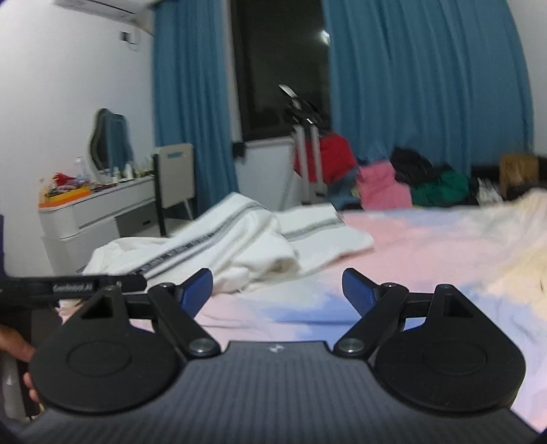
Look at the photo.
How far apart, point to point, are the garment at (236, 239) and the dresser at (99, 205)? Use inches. approx. 45.7 in
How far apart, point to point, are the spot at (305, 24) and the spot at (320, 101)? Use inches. approx. 27.3 in
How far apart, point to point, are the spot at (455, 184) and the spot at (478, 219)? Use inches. approx. 27.3 in
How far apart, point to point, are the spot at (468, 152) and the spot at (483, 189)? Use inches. approx. 14.4 in
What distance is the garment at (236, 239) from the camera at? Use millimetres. approx. 499 mm
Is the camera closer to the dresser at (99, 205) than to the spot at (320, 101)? yes
